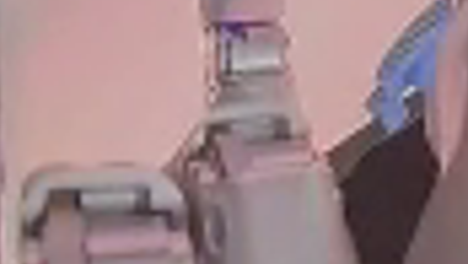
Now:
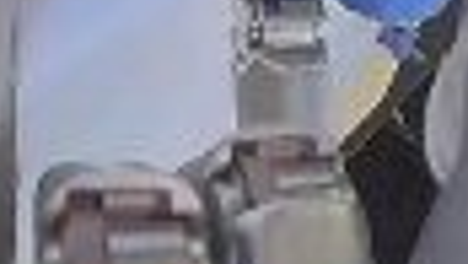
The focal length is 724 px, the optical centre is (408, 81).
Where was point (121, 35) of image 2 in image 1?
out of view
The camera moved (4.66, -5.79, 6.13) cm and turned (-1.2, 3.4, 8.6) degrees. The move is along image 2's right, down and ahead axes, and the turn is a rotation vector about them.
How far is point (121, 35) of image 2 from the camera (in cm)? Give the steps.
In image 1: out of view, so can't triangulate
Depth ≈ 16.6 cm
